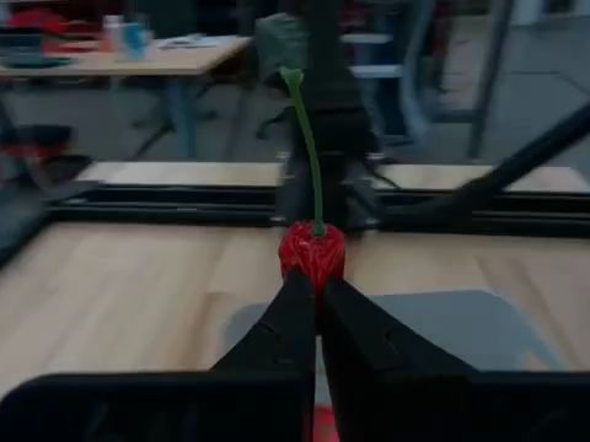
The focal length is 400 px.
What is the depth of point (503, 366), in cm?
26.9
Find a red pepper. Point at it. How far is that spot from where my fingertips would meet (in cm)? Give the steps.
Where the fingertips would meet: pixel (315, 294), depth ≈ 11.0 cm
Red pepper: pixel (315, 253), depth ≈ 10.9 cm
Forward = object depth - fingertip depth = 10.9 - 11.0 = -0.1 cm
Right of the fingertips ≈ 0.0 cm
Down from the fingertips ≈ -1.1 cm
Distance = √(forward² + right² + down²) = √((-0.1)² + 0.0² + (-1.1)²) = 1.1 cm
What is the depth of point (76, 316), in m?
0.390
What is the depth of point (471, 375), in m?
0.037
